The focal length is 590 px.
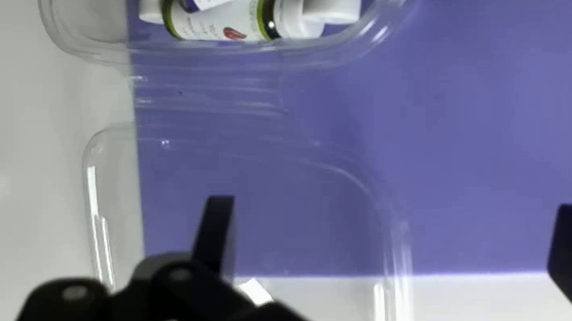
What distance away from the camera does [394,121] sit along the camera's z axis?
9.77 inches

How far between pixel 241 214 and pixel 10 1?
0.232 m

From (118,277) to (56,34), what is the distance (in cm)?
15.5

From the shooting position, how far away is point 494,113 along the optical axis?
0.746ft

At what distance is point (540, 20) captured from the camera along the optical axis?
0.717 ft

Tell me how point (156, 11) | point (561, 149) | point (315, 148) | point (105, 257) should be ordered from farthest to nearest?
point (105, 257), point (156, 11), point (315, 148), point (561, 149)

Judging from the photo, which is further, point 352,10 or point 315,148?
point 315,148

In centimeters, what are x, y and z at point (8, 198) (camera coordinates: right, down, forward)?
(-18.4, 2.5, 39.4)

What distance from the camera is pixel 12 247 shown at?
0.392m

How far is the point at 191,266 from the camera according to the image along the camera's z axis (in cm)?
11.9

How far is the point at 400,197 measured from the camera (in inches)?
9.73

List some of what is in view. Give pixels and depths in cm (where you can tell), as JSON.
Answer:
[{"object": "clear container", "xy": [82, 14]}, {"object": "purple mat", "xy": [558, 63], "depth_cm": 21.6}, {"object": "clear lid", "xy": [292, 208]}]

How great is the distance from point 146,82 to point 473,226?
0.619 ft

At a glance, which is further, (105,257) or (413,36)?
(105,257)

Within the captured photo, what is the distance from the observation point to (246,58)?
28.7 centimetres

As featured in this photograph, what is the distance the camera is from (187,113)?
12.15 inches

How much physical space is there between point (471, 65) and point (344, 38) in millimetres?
54

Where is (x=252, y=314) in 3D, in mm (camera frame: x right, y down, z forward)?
(-5, 25, 97)
